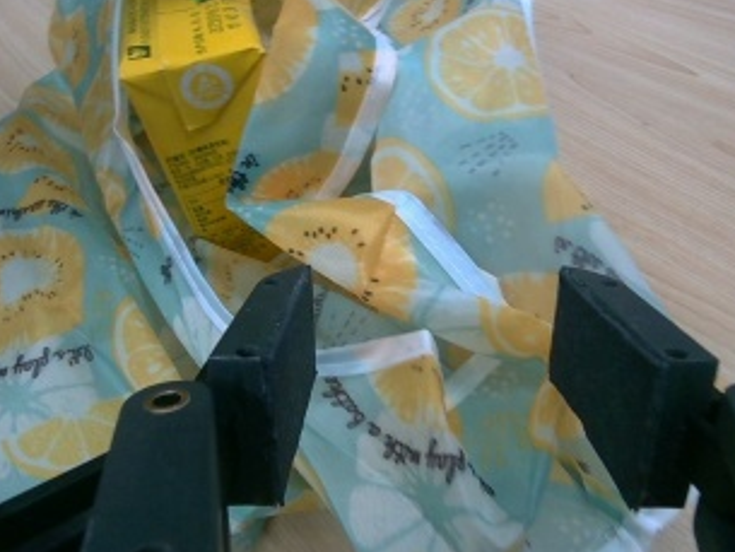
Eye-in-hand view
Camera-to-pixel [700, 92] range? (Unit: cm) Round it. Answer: around 29 cm
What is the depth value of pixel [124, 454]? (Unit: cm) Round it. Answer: around 6 cm
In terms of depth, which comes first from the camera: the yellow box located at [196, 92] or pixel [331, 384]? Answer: pixel [331, 384]
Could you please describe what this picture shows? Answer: A black two-jawed gripper is positioned over a crumpled, fruit-patterned bag with a yellow carton partly inside it, all resting on a light wood-look surface.
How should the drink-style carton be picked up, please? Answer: Move the loose fabric aside and grip the carton gently by its sides so it isn't crushed.
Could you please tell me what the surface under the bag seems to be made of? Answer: Light wood or wood-look laminate
